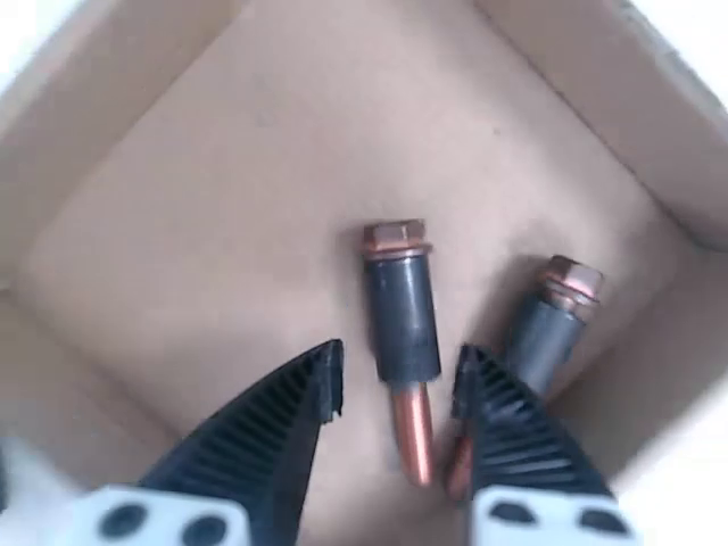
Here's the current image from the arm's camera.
Guess how far the cardboard box at [229, 205] is from the lens. Measure in cm. Leave out the unit. Answer: 14.6
Depth of the black sleeve at [400, 320] from the viewer in cm? Leave out the unit. Answer: 14.4
checking depth order, the spot at pixel [683, 245] or the spot at pixel [256, 393] nearer the camera? Answer: spot at pixel [256, 393]
Could you estimate how far the spot at pixel [114, 466] is from the camera in cm? Leave out the unit. Answer: 13.2
Looking at this photo, what's the depth of the spot at pixel [215, 515] in cm? Leave out the unit. Answer: 7.7
Quick check: how far is the cardboard box at [229, 205] from the black sleeve at [400, 320] in cm? Leave out the unit. Answer: 5.9
Would you say the spot at pixel [257, 85] or the spot at pixel [534, 424] is farther from the camera? Answer: spot at pixel [257, 85]
